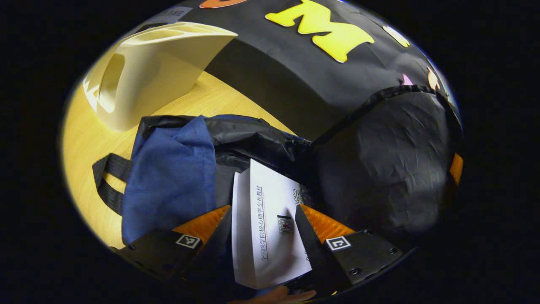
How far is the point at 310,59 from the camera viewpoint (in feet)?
1.072

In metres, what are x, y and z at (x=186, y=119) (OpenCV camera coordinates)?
(-0.105, -0.049, 0.142)

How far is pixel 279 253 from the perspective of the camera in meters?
0.093

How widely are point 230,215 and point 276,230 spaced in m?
0.048

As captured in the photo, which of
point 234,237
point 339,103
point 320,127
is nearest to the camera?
point 234,237

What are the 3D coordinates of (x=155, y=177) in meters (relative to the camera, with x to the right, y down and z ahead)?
(-0.112, 0.027, 0.094)

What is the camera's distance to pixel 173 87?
14.9cm

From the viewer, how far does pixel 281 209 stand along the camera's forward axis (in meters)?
0.134

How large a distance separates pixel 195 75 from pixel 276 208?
28.6cm

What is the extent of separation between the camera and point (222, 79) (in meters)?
0.389

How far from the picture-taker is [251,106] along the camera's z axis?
412 mm

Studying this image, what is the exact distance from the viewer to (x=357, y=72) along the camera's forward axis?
0.309 m

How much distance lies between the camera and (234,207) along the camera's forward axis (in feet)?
0.421

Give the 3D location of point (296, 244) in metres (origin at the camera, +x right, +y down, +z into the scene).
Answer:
(0.030, 0.113, 0.112)

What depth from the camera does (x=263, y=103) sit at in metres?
0.451

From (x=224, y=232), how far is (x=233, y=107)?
323mm

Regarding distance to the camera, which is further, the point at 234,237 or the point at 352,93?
the point at 352,93

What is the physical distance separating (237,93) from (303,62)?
0.841 ft

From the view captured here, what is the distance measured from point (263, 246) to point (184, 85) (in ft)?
0.973

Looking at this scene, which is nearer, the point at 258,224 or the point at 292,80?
the point at 258,224

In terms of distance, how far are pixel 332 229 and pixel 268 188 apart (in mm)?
84

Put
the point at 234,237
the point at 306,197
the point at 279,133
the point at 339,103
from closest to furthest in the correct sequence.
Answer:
the point at 234,237 < the point at 306,197 < the point at 279,133 < the point at 339,103

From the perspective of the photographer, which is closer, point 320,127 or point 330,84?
point 330,84
